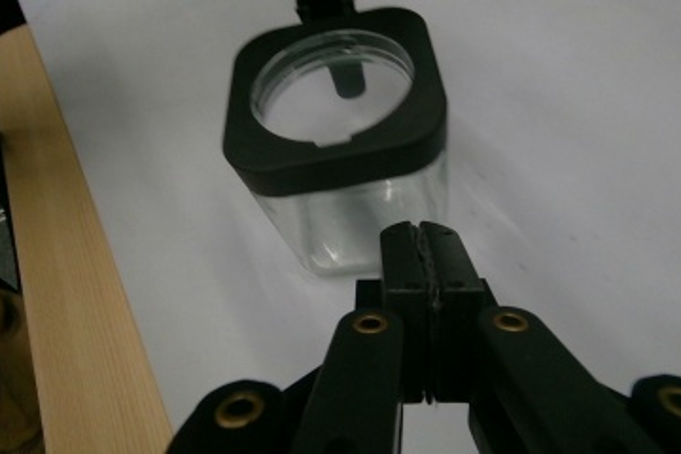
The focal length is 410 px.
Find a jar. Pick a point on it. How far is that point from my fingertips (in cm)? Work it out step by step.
Where the fingertips would meet: pixel (414, 250), depth ≈ 11.2 cm
Jar: pixel (347, 142), depth ≈ 12.3 cm
Ahead = object depth - fingertip depth = 12.3 - 11.2 = 1.1 cm
Right of the fingertips ≈ -1.9 cm
Down from the fingertips ≈ -3.2 cm
Total distance = √(ahead² + right² + down²) = √(1.1² + (-1.9)² + (-3.2)²) = 3.9 cm
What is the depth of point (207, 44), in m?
0.304
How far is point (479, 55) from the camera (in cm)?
25.8
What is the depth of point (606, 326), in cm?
16.7
